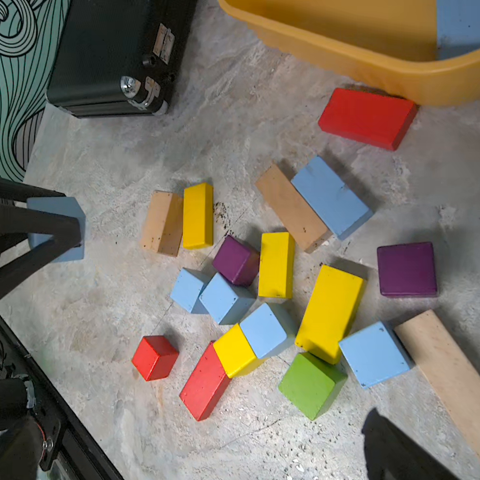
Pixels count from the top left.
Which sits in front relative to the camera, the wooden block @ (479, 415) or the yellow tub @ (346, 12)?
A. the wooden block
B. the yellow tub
A. the wooden block

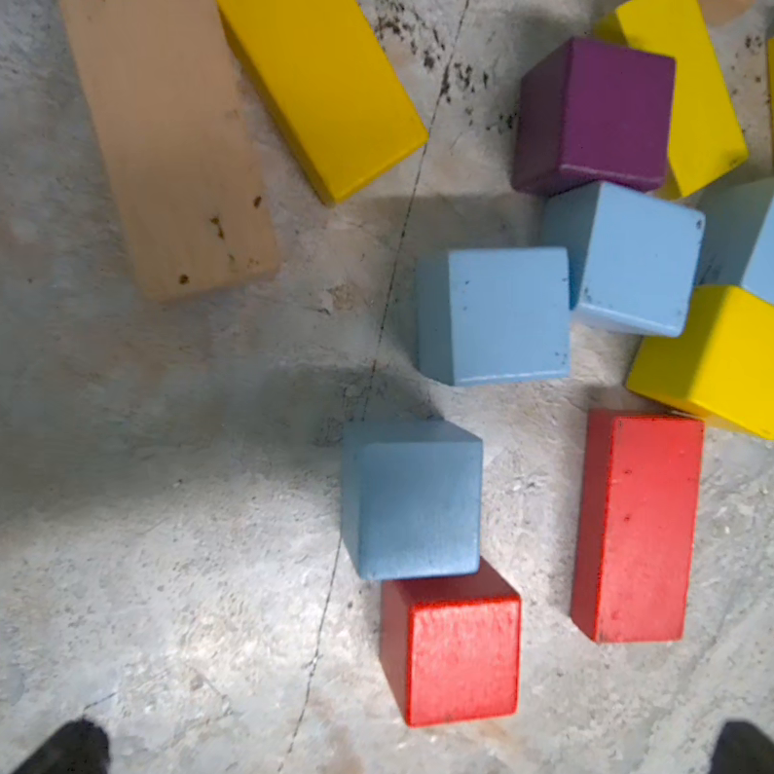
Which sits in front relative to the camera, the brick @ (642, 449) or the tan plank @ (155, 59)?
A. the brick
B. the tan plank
B. the tan plank

